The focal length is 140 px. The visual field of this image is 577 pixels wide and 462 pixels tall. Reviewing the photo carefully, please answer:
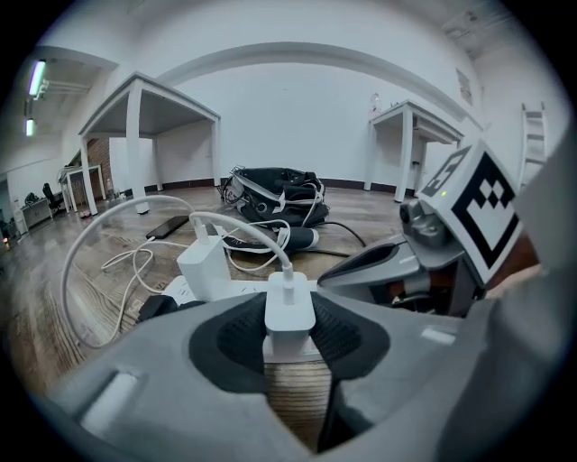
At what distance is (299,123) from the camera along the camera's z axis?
1139mm

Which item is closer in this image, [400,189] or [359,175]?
[400,189]

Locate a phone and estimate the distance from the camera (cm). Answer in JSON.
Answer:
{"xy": [168, 225], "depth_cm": 38.2}

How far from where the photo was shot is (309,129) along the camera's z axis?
1162 mm

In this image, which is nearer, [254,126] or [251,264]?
[251,264]

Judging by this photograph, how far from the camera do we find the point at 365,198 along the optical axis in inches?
36.11

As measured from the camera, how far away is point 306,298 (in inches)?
3.60

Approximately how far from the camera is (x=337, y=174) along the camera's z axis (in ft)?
4.396

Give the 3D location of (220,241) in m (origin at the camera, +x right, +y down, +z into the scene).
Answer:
(-0.077, 0.015, 0.144)

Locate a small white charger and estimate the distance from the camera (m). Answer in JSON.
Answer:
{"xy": [289, 307], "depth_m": 0.083}

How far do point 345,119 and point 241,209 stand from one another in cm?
141.2

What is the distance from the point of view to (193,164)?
1307 millimetres

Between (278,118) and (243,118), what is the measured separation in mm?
352

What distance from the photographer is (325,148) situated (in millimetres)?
1234

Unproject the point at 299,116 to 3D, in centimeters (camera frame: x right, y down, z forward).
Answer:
(11.0, -109.4, 111.3)

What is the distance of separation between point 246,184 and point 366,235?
390mm

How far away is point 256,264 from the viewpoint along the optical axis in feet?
0.797

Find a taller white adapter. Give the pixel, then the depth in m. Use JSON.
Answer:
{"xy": [206, 263], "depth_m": 0.113}

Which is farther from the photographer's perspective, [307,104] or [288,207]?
[307,104]

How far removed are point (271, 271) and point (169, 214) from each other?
0.623 meters
